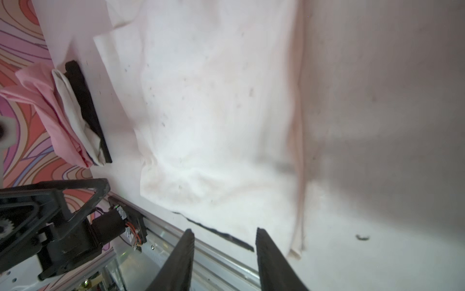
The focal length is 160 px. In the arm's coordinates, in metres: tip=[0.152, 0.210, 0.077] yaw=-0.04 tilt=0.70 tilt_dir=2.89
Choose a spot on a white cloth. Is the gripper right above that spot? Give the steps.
White cloth: at (88, 136)
Where the gripper would land: (262, 193)
Gap right in the picture ≈ -0.429 m
Gap up in the picture ≈ -0.029 m (as if seen from straight overhead; perspective puts the point's pixel above the landing spot)
Picture right, in the arm's axes = (cos(yaw), sin(yaw)) = (cos(-0.04), sin(-0.04)) = (0.999, -0.040)
Picture up, in the arm's axes = (-sin(yaw), cos(yaw)) = (0.040, 0.999)
Move = gap right · picture right + gap up · picture up = -0.429 · (0.999, -0.040) + (-0.029) · (0.040, 0.999) = (-0.430, -0.012) m
Target = tip + move = (0.152, 0.210) + (-0.430, -0.012) = (-0.278, 0.198) m
Length of the move = √((-0.430)² + (-0.012)²) = 0.430 m
Lined up (within 0.02 m)? 0.430 ≥ 0.02, so no
